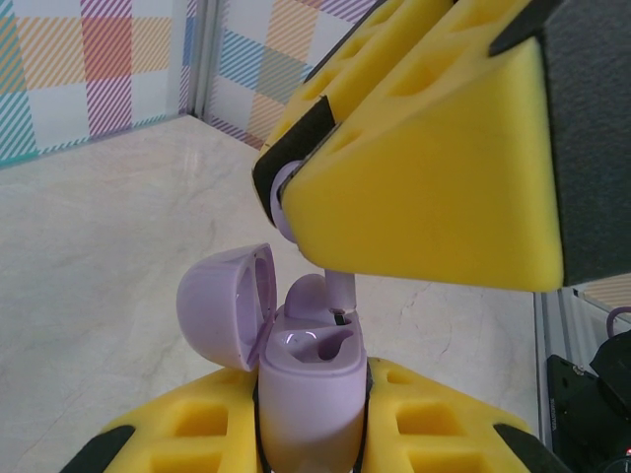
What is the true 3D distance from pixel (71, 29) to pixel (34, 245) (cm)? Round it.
Approximately 31 cm.
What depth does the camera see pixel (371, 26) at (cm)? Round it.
About 9 cm.
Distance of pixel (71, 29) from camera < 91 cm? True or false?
True
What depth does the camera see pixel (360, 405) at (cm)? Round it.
It's roughly 7 cm from the lens.
